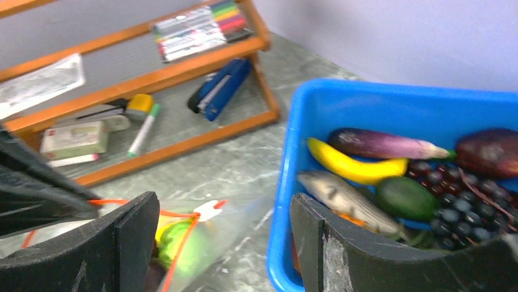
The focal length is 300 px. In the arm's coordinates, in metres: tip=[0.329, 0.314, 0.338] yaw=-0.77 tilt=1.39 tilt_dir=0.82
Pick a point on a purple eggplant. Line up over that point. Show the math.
Purple eggplant: at (366, 143)
Where the gripper would land: (260, 285)
Error right in the picture ≈ 0.176 m
Error up in the picture ≈ 0.193 m
Picture right, in the arm's axes = (cos(yaw), sin(yaw)) = (cos(-0.77), sin(-0.77)) = (0.718, -0.696)
Picture up, in the arm's axes = (-sin(yaw), cos(yaw)) = (0.696, 0.718)
Move = error right · picture right + error up · picture up = 0.176 · (0.718, -0.696) + 0.193 · (0.696, 0.718) = (0.261, 0.016) m
New position = tip + move = (0.329, 0.314) + (0.261, 0.016) = (0.590, 0.330) m
Length of the move = √(0.261² + 0.016²) = 0.261 m
Lined up to begin with (within 0.02 m)? 0.261 ≥ 0.02, so no
